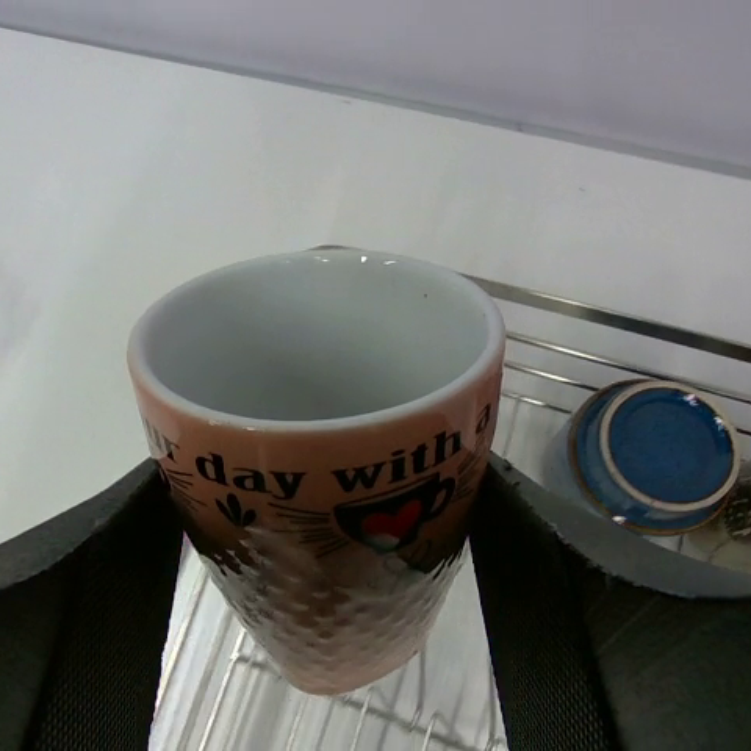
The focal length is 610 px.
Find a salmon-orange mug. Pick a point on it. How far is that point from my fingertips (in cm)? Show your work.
Where the fingertips would meet: pixel (325, 462), depth ≈ 14.9 cm
Salmon-orange mug: pixel (316, 387), depth ≈ 15.0 cm
Forward = object depth - fingertip depth = 15.0 - 14.9 = 0.1 cm
Right of the fingertips ≈ -0.2 cm
Down from the fingertips ≈ -1.8 cm
Straight-line distance = sqrt(forward^2 + right^2 + down^2) = sqrt(0.1^2 + (-0.2)^2 + (-1.8)^2) = 1.8 cm
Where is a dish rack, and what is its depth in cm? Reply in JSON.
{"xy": [222, 695], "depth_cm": 32.1}
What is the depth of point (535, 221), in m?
0.370
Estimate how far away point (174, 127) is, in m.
0.425
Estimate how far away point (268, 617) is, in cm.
12.3
